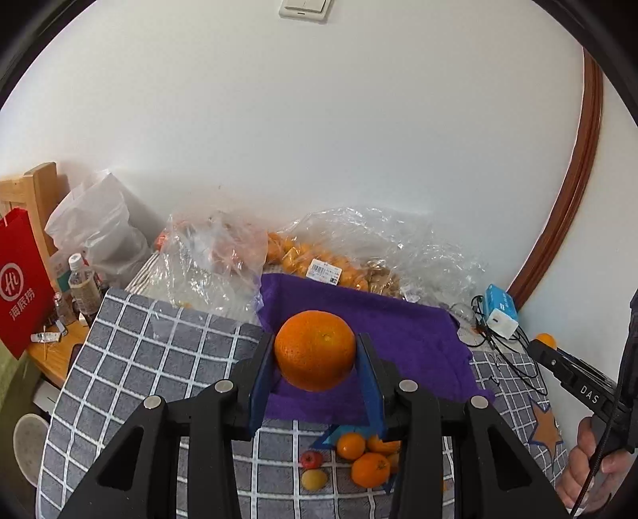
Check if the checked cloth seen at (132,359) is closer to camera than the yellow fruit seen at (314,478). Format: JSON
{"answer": false}
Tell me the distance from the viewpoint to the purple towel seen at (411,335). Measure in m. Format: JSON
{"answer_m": 0.398}
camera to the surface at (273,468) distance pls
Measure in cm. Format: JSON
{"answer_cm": 19.2}
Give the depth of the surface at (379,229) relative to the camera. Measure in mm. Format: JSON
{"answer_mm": 416}
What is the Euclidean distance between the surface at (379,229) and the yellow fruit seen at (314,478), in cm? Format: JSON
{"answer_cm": 38.3}
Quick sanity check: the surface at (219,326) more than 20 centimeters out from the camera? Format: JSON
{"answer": true}
